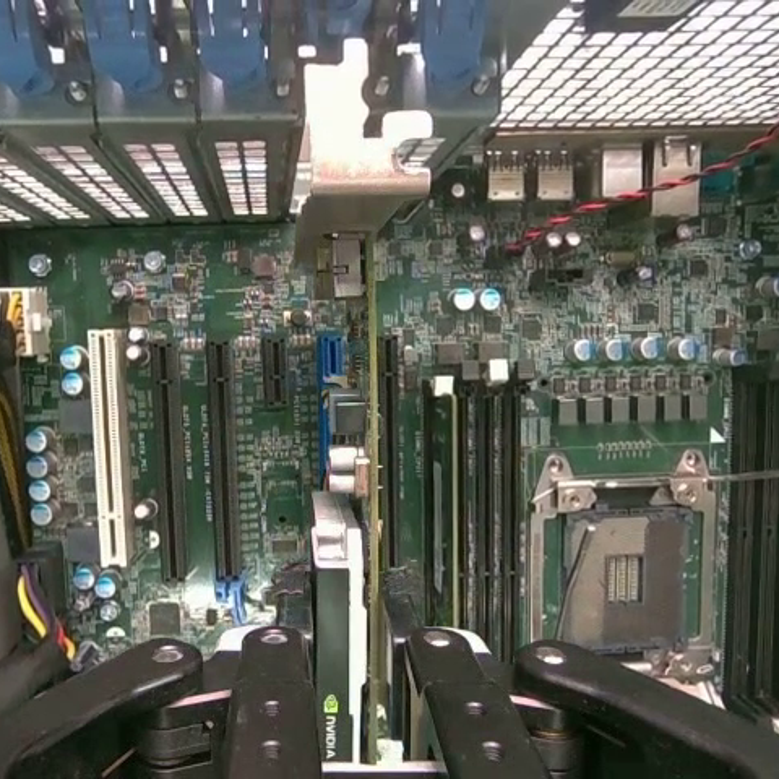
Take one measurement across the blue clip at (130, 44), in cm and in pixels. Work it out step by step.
True size ≈ 1.2 cm
Opposite edges: (90, 50), (154, 41)
Apparent size = √((154 − 90)² + (50 − 41)²) = 65 px
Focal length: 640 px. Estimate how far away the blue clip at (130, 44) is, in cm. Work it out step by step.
Distance from the camera = focal length × true size ÷ apparent size = 640 × 1.2 ÷ 65 = 11.8 cm
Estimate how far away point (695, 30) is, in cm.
14.1
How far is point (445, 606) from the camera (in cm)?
24.6
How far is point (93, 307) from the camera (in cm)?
23.7
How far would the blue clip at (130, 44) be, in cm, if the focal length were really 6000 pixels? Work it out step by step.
Distance from the camera = focal length × true size ÷ apparent size = 6000 × 1.2 ÷ 65 = 110.8 cm
